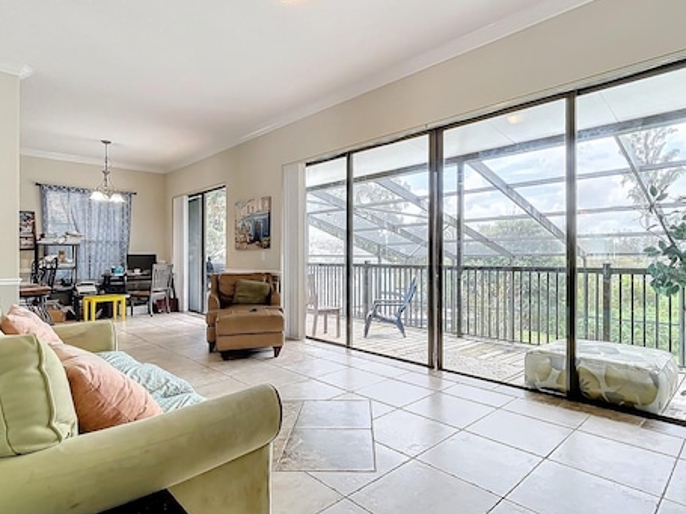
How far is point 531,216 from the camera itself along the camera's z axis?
339 cm

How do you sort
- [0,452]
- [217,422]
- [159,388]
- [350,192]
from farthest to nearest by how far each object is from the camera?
[350,192] → [159,388] → [217,422] → [0,452]

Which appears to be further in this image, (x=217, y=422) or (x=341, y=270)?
(x=341, y=270)

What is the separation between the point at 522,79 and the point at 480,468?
2671mm

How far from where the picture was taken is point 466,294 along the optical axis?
400 centimetres

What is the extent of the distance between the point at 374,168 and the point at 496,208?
1.54 m

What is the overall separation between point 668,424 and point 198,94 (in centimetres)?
513

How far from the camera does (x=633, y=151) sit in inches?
112

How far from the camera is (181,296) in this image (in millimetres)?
8140

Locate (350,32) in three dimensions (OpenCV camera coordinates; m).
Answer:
(0.07, -1.79, 3.34)

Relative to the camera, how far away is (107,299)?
6.60m

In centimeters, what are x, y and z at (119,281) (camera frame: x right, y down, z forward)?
(-398, 44, 756)

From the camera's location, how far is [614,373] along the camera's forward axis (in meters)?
2.82

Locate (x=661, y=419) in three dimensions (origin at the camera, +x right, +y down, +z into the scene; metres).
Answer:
(2.06, 1.05, 2.61)

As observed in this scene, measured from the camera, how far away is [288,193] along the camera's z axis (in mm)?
5436

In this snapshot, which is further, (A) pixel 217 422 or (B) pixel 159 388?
(B) pixel 159 388

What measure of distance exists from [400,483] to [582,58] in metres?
2.89

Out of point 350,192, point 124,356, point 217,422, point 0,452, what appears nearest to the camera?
point 0,452

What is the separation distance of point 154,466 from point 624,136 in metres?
3.34

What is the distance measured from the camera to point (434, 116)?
366 cm

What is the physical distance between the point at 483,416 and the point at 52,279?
7.11 metres

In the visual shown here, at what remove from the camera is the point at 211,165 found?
279 inches

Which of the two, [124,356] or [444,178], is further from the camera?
[444,178]
